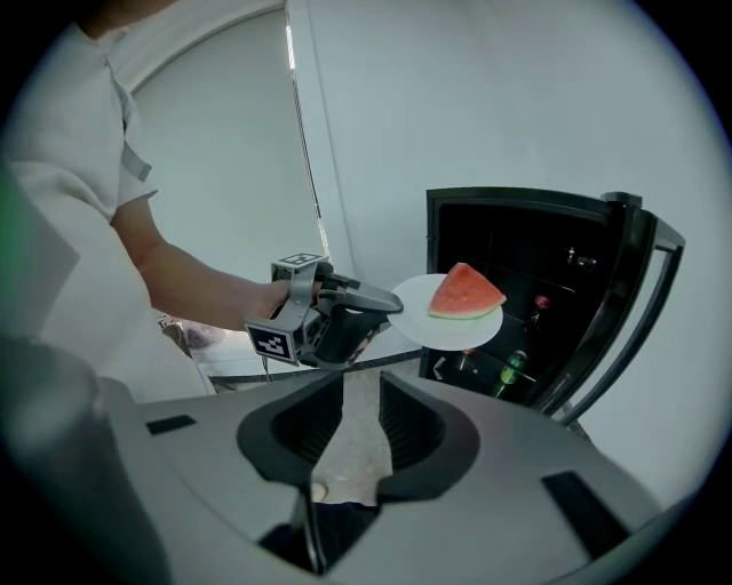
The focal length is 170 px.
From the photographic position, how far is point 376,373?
1142 millimetres

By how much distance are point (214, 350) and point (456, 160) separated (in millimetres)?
1913

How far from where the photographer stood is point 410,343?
1.119 meters

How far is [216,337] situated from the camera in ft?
3.460

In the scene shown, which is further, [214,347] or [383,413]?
[214,347]

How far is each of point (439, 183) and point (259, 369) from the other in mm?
1603

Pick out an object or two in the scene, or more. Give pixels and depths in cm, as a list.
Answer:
- plate (440, 326): 20.0 cm
- wedge (466, 293): 19.3 cm

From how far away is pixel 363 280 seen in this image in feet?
2.829

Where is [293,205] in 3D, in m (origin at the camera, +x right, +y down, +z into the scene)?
(-0.377, -0.446, 0.808)

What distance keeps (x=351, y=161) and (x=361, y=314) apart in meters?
0.676

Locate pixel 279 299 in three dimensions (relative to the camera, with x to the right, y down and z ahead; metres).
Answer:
(-0.102, 0.011, 0.191)

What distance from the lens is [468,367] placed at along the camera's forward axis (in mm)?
661

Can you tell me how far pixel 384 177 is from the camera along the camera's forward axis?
65.4 cm

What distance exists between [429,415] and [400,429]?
3.0cm

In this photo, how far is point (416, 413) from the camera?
6.9cm

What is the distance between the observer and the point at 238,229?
81.1 centimetres

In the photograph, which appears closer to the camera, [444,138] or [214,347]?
[444,138]

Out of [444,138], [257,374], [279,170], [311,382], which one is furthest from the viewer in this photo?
[257,374]
